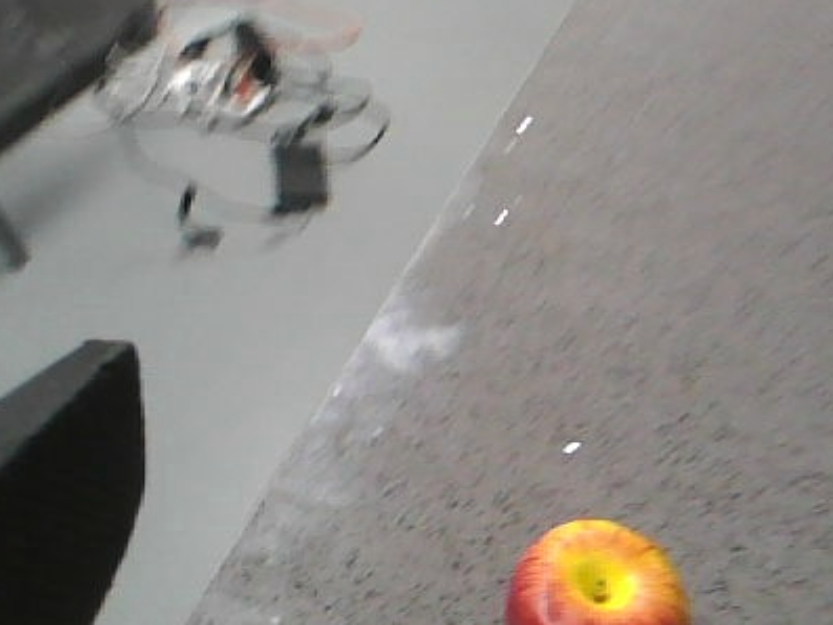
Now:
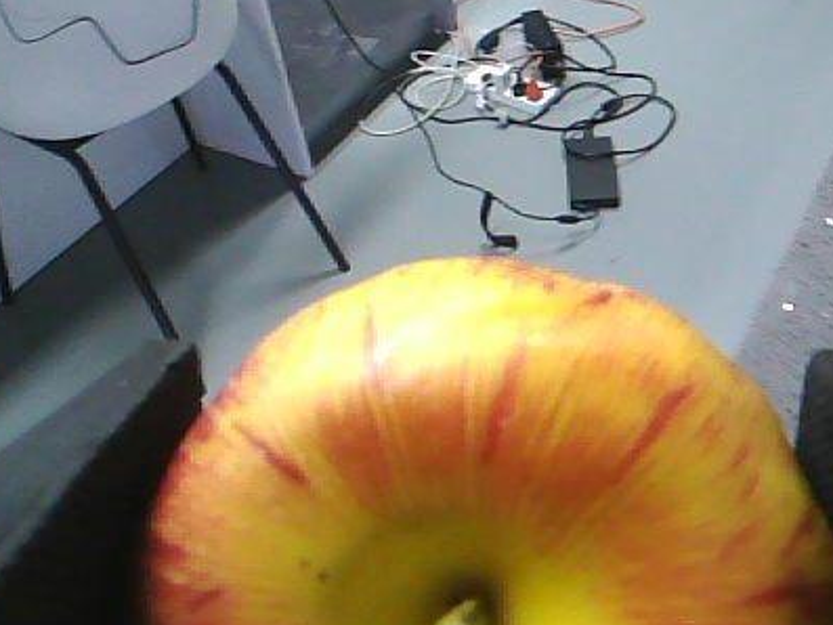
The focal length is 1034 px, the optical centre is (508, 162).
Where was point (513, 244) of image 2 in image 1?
[213, 242]
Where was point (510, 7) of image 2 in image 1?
[223, 11]
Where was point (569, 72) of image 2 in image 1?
[283, 76]
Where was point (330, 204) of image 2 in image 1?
[8, 197]
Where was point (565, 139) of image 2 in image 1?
[275, 139]
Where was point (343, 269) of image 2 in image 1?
[19, 265]
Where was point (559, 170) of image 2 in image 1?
[266, 170]
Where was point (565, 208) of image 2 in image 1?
[271, 207]
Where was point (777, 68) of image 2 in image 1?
[483, 87]
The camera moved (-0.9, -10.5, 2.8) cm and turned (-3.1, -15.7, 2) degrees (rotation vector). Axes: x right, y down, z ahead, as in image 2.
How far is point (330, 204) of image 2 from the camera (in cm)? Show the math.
Same point in image 1: (8, 197)
Lens distortion: small
Corrected for the turn = (8, 197) rotated by (3.1, 15.7, -2) degrees = (324, 151)
Disparity in y = 151 − 204 = -53 px
Pixels from centre = 151 − 162 = -11 px
Depth = (focal length × move down − pixels from centre × move ahead) / disparity = (1034 × (-10.5) − (-11) × 2.8) / (-53) = (-10857 − (-30.8)) / (-53) = -10826.2 / (-53) = 204.3 cm
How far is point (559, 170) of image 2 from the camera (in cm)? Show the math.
Same point in image 1: (266, 170)
Lens distortion: small
Corrected for the turn = (266, 170) rotated by (3.1, 15.7, -2) degrees = (553, 118)
Disparity in y = 118 − 170 = -52 px
Pixels from centre = 118 − 162 = -44 px
Depth = (focal length × move down − pixels from centre × move ahead) / disparity = (1034 × (-10.5) − (-44) × 2.8) / (-52) = (-10857 − (-123.2)) / (-52) = -10733.8 / (-52) = 206.4 cm
